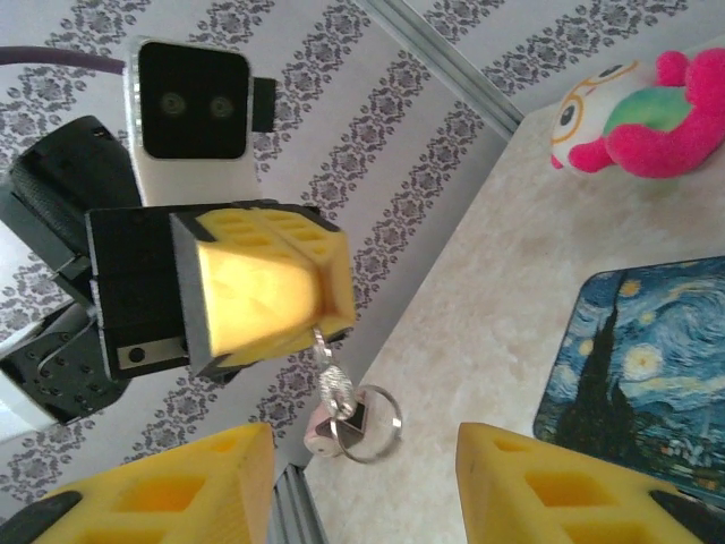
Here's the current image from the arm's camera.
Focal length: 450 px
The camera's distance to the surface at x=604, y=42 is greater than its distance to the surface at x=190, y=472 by 0.504 meters.
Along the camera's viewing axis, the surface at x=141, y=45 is 0.152 meters out.
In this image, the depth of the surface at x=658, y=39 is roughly 0.527 meters.
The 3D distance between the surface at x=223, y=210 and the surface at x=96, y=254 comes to 0.047 meters.
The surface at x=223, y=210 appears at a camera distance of 0.165 meters.
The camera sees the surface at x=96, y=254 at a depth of 0.158 meters.
